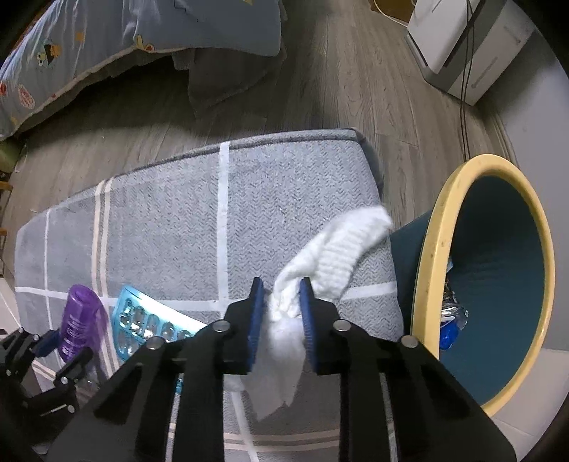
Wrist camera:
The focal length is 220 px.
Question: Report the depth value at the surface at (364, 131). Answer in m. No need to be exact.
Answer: ~0.42 m

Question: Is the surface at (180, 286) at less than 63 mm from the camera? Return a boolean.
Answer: false

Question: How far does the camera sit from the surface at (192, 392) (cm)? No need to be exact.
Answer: ~5 cm

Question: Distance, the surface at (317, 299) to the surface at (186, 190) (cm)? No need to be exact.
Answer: ~12 cm

